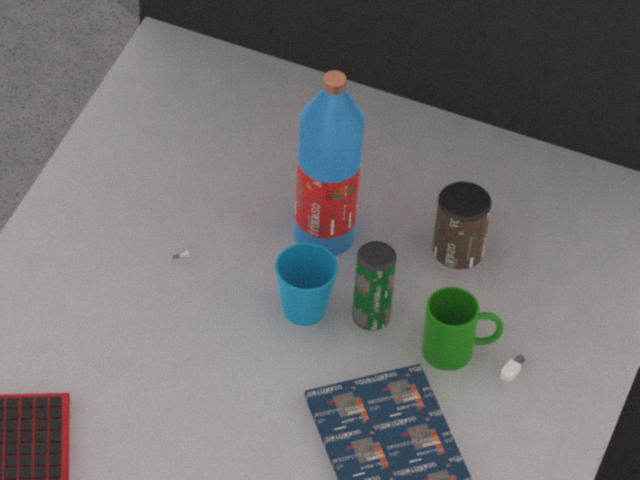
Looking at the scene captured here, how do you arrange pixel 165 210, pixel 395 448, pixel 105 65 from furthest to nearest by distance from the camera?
pixel 105 65
pixel 165 210
pixel 395 448

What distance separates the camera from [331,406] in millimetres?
3060

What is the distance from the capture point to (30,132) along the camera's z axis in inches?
180.33

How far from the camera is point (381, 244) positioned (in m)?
3.093

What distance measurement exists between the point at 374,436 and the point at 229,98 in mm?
663

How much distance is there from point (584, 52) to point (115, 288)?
0.740 m

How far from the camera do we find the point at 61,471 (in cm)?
297.3

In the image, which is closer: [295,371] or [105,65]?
[295,371]

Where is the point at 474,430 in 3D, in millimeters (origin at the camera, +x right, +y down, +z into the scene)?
(205, 253, 3062)

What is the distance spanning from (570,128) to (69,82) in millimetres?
1573

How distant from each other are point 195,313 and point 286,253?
0.506ft

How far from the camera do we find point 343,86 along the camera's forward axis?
3045 mm

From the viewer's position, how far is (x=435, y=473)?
299.6 cm

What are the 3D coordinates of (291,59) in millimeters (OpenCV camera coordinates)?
(-43, -274, 3503)

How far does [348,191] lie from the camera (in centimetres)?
316.2

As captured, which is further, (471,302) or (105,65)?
(105,65)

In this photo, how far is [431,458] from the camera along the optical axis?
118.56 inches
